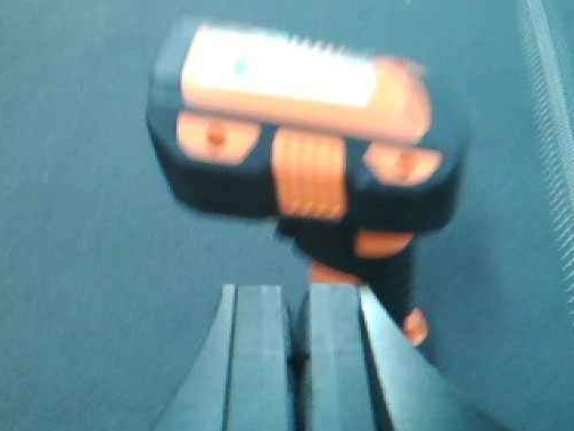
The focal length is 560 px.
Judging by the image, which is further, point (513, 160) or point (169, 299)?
point (513, 160)

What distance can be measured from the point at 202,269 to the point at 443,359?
5.92 inches

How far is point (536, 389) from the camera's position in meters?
0.278

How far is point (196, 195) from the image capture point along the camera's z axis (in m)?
0.176

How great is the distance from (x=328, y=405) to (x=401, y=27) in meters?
0.484

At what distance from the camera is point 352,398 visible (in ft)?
0.268

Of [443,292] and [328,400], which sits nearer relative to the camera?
[328,400]

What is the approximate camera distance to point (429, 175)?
0.168 metres

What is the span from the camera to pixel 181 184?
17.2 centimetres

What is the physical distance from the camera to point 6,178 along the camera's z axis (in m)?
0.440

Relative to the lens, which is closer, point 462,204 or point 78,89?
point 462,204

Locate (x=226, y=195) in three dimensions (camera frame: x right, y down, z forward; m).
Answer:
(-0.019, -0.006, 0.175)

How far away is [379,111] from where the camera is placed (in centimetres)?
17.4

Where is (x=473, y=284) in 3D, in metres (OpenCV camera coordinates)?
(0.104, 0.038, 0.320)

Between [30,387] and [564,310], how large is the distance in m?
0.288

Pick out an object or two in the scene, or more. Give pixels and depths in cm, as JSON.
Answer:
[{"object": "pale ribbed strip", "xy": [562, 147], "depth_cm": 38.0}, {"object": "scanner gun", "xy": [305, 129], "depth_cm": 17.0}]

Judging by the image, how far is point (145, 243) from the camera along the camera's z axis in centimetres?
37.4
